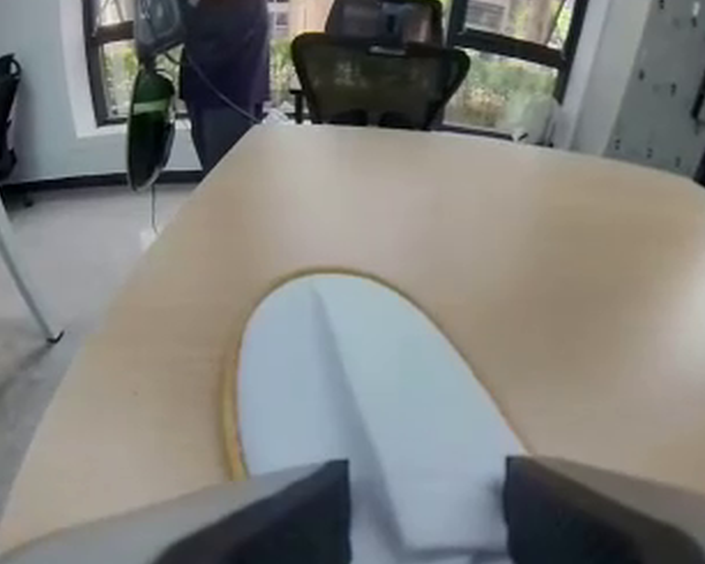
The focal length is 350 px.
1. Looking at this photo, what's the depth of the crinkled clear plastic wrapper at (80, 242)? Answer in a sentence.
I can't find the crinkled clear plastic wrapper in this picture.
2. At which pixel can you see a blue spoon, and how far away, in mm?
I can't tell, because I don't see any blue spoon.
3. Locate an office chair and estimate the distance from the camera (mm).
(376, 79), 936 mm
